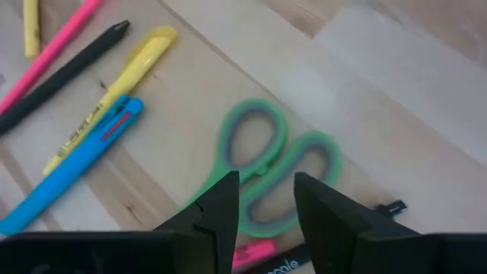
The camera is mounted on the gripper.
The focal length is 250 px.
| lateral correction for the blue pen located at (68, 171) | left |
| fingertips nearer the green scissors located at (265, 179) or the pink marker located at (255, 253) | green scissors |
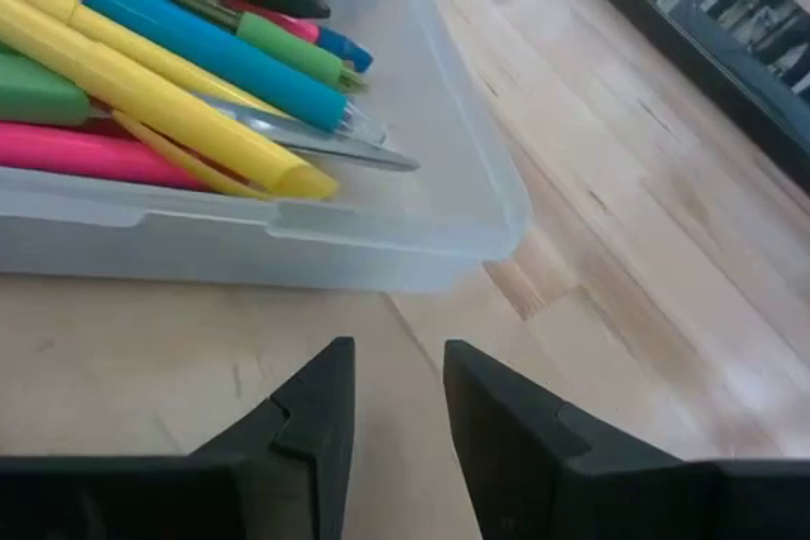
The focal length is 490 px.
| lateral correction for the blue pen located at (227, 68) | left |
